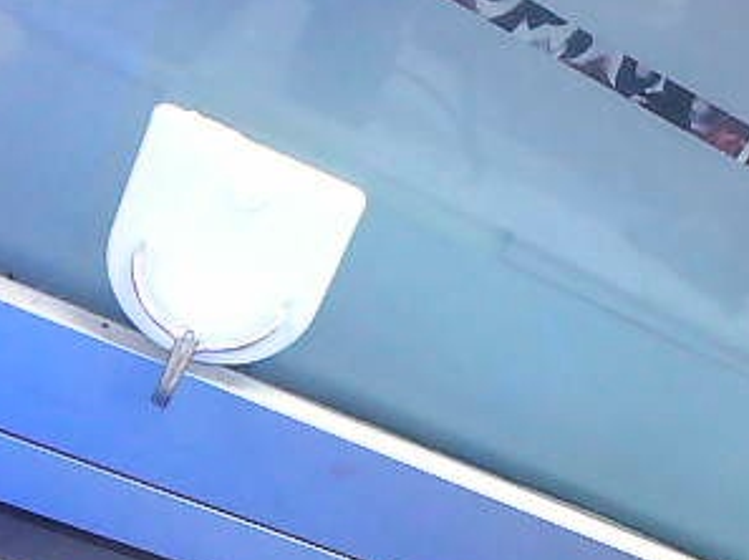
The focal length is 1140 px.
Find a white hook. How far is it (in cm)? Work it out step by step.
Position in the image: (228, 248)
Edge pixels: (112, 228), (315, 319)
Span in the image = √((315 - 112)² + (319 - 228)²) = 222 px
Real span ≈ 5.8 cm
Depth = focal length × real span / span in the image = 1140 × 5.8 / 222 = 29.8 cm
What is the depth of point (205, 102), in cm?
30.5
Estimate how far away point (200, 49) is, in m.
0.30
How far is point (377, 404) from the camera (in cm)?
35.1
